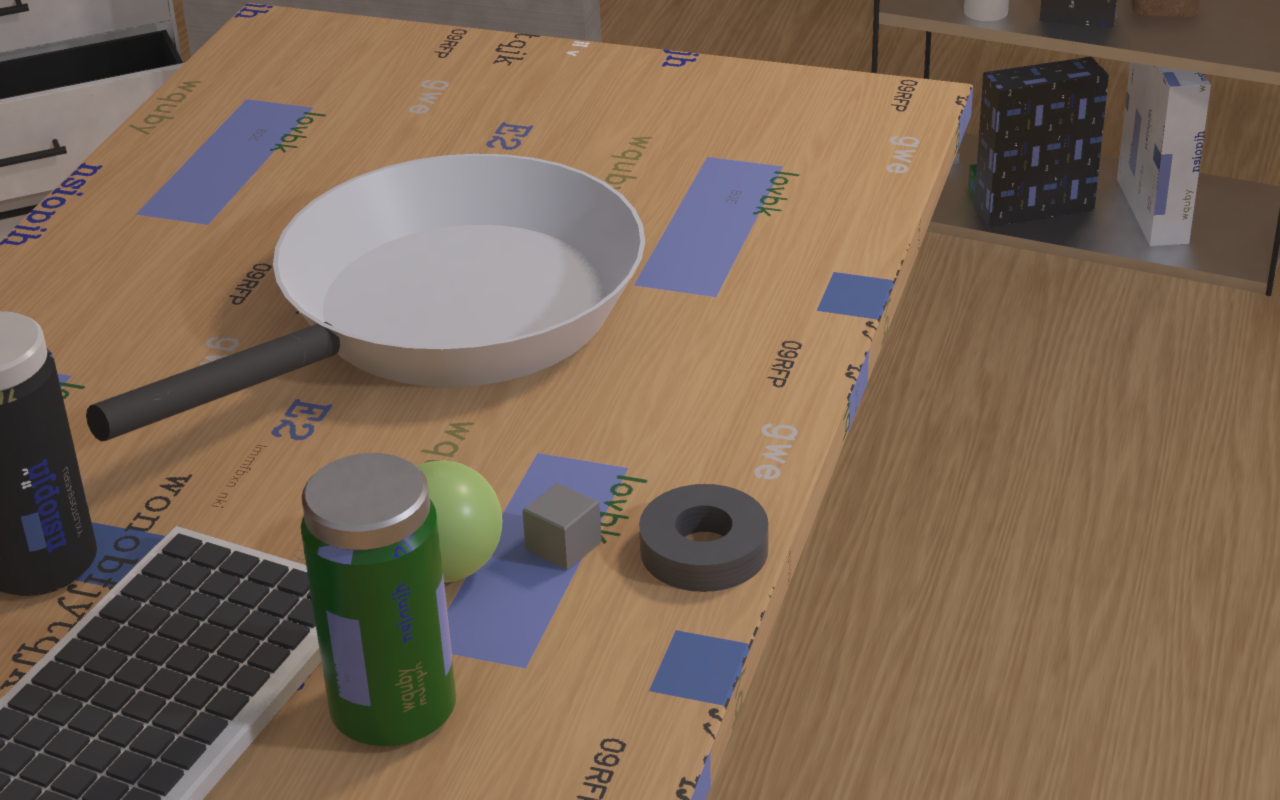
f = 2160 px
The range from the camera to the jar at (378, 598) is 1.03 meters.
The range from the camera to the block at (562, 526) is 1.18 meters.
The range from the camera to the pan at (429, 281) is 1.44 meters.
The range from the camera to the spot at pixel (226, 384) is 1.27 meters.
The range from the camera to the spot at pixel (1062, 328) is 2.92 meters.
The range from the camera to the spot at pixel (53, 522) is 1.17 meters.
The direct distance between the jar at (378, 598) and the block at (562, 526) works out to 0.18 meters.
